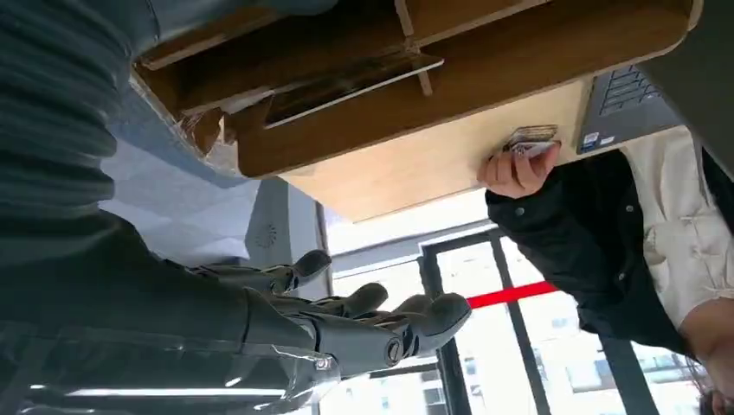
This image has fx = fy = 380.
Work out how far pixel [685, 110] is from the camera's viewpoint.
about 23.0 centimeters
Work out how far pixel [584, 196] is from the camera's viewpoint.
about 69.8 centimeters
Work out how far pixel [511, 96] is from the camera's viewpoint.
about 14.9 centimeters
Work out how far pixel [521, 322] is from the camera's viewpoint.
about 307.9 centimeters
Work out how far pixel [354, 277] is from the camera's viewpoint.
about 383.4 centimeters
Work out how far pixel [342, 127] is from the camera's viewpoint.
about 16.9 centimeters
